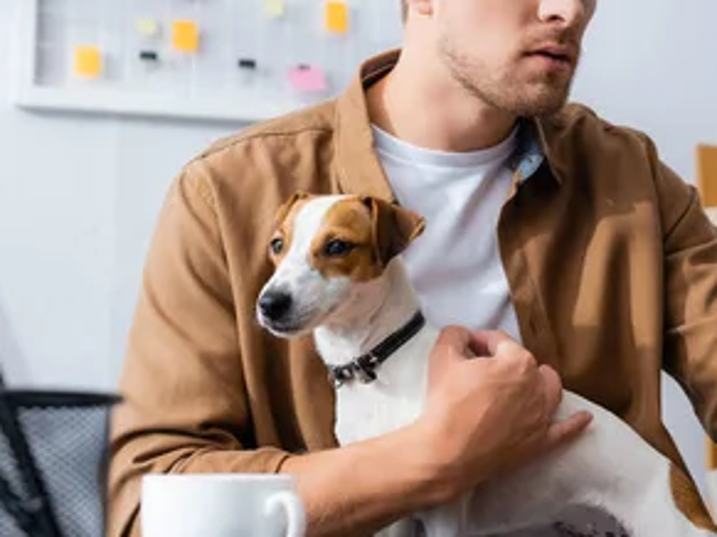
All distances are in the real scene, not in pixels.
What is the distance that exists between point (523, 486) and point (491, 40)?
1.48 feet

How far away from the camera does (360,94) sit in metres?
1.45

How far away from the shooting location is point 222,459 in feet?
3.77

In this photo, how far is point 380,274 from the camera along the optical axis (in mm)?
1352

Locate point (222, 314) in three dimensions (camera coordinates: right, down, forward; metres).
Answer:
(-0.13, 0.04, 1.34)

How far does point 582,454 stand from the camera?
1304 millimetres

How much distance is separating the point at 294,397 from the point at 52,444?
0.81 meters

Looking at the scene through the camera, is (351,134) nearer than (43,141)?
Yes

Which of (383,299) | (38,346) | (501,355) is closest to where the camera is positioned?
(501,355)

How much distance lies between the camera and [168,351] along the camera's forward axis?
1288 mm

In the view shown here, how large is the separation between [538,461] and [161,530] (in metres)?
0.66

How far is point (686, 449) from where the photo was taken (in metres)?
2.87

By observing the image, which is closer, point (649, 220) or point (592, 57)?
point (649, 220)

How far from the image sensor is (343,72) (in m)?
2.75

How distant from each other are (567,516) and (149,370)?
43 cm

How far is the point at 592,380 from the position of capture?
140 centimetres

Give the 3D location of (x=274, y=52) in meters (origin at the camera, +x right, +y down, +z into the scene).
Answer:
(-0.16, -0.42, 2.70)

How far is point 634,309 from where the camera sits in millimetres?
1397

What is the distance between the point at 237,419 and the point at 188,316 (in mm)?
109

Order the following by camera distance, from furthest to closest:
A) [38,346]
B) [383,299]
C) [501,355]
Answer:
[38,346] > [383,299] > [501,355]

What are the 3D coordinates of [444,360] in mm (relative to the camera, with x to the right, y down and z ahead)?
(74, 79, 1193)

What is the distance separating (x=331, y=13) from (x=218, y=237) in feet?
4.74

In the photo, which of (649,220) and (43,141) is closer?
(649,220)
